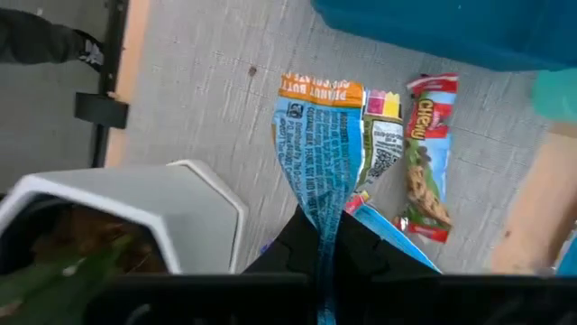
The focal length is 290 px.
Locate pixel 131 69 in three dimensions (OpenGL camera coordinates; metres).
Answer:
(-0.152, 0.090, -0.277)

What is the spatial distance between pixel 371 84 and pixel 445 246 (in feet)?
0.518

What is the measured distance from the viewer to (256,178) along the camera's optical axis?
273 mm

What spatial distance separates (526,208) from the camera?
24.5cm

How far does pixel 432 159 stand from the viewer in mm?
230

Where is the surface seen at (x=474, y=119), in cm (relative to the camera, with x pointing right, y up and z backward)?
(15.4, 3.7, -24.1)

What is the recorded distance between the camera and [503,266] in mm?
254

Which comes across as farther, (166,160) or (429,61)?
(166,160)

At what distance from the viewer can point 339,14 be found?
0.199 meters

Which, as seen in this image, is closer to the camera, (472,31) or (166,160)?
(472,31)

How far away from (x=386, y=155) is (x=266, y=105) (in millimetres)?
193

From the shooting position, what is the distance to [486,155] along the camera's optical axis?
9.61 inches

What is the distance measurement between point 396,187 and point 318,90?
0.196 m

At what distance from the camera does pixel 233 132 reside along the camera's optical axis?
10.65 inches

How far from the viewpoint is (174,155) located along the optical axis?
0.282 m

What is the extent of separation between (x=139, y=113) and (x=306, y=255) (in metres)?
0.271

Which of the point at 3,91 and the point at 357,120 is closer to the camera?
the point at 357,120

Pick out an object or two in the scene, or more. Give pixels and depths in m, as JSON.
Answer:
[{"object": "blue bar", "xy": [321, 154], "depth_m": 0.083}]
